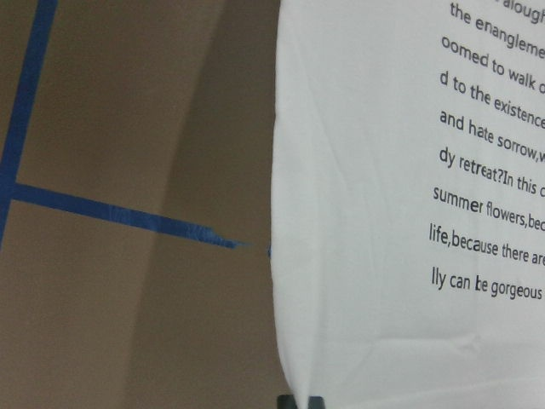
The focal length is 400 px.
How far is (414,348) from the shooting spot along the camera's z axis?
21.3cm

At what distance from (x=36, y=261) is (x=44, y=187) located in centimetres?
4.5

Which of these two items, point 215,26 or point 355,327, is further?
point 215,26

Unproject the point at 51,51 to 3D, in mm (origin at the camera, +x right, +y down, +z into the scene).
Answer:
(-132, -93, 235)

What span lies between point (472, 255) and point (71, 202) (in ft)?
0.784

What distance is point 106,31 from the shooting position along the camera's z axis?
0.785 feet

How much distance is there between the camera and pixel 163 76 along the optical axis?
0.810ft

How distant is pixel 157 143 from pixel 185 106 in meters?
0.029

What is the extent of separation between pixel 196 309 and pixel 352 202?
131 mm

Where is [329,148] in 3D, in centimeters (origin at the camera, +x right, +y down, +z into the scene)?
(2.8, -2.9, 19.5)

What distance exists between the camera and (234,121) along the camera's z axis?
10.10 inches

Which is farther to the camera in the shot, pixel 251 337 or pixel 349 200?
pixel 251 337

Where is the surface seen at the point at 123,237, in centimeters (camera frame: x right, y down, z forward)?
(-9.5, 1.9, 25.0)

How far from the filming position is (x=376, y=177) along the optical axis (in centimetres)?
20.4

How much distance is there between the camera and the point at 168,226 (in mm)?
255

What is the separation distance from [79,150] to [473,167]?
233 mm

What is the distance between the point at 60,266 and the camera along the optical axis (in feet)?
0.800

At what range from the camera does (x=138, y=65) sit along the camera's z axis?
0.800 ft

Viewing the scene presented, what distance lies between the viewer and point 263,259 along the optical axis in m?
0.268
